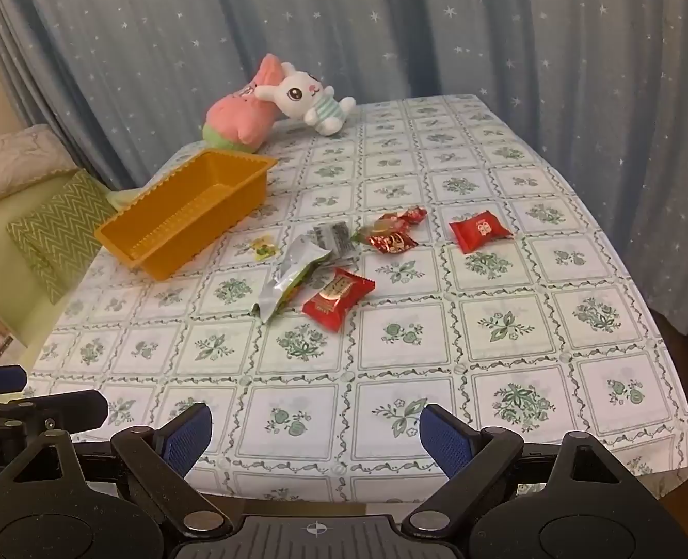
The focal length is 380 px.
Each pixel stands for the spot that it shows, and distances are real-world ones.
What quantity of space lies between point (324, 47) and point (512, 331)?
904 millimetres

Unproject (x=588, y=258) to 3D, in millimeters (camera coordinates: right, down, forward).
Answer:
(283, -30, 384)

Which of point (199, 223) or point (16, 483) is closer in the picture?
point (16, 483)

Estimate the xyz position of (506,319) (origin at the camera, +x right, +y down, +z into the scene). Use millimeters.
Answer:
(158, 36, 351)

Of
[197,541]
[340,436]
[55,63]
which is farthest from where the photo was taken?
[55,63]

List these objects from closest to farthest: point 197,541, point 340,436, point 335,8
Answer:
point 197,541 → point 340,436 → point 335,8

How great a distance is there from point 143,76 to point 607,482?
4.779ft

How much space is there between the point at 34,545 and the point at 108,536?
0.01 meters

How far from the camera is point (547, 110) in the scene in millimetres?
845

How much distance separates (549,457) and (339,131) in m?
0.79

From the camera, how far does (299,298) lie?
42.9cm

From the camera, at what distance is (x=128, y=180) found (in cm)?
146.0

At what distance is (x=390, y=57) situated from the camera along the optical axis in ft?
2.66

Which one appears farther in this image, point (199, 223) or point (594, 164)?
point (594, 164)

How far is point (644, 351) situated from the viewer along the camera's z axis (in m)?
0.28

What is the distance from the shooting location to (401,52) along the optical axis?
81.1 cm

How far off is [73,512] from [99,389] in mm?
428

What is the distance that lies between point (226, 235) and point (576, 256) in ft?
1.58

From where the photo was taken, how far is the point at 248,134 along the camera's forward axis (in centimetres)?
67.6

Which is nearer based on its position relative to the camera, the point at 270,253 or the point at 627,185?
the point at 270,253

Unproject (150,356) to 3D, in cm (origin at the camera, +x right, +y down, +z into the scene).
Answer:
(-22.8, 8.8, 40.9)

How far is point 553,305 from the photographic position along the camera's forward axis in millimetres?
350

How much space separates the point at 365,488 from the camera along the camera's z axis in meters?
0.27
